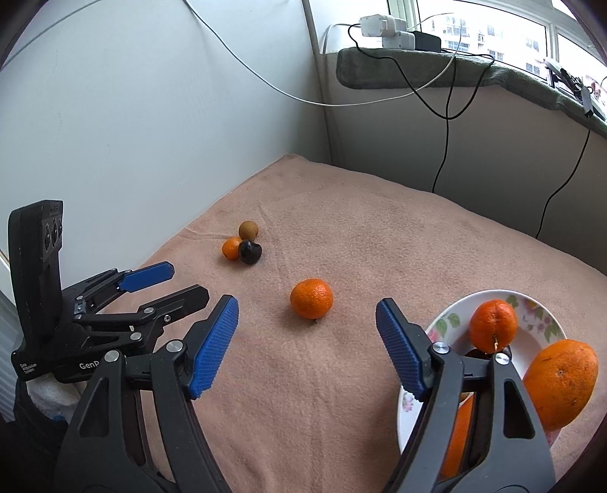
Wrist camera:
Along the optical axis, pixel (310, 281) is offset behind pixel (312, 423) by 0.067 metres.
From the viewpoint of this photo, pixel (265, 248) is 0.276 metres away.
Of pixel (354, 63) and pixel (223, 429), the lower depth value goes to pixel (223, 429).
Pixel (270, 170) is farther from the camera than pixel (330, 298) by 0.203 metres.
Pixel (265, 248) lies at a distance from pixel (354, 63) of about 0.373 metres.
